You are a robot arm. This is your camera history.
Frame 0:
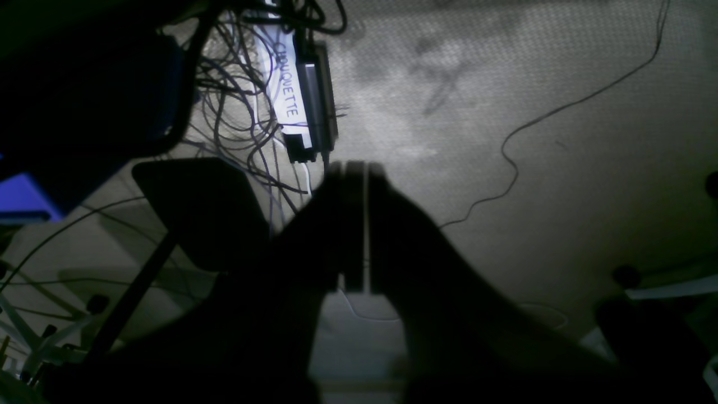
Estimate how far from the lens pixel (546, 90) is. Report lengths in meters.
0.588m.
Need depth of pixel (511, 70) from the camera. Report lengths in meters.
0.568m.
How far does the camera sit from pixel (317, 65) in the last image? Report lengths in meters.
0.555m.
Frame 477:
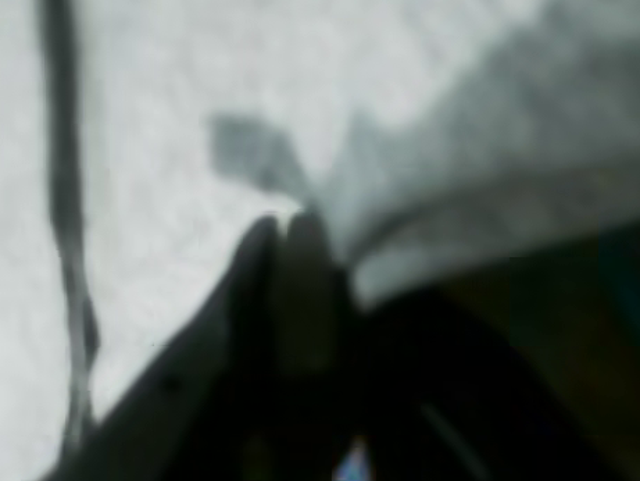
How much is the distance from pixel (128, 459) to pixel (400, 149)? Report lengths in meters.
0.060m.
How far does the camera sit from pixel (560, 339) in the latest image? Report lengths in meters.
0.113m.
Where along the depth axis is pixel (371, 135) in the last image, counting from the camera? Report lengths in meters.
0.113m.
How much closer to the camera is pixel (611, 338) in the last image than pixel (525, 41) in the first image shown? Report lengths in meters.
0.425m.
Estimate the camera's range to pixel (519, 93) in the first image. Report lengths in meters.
0.594m.
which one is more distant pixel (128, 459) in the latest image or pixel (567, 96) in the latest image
Pixel (567, 96) in the latest image.
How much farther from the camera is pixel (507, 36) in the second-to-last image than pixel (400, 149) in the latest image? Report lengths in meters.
0.423m.
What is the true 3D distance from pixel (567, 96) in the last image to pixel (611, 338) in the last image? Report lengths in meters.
0.038m.
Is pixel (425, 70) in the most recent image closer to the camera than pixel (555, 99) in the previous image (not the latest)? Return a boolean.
True
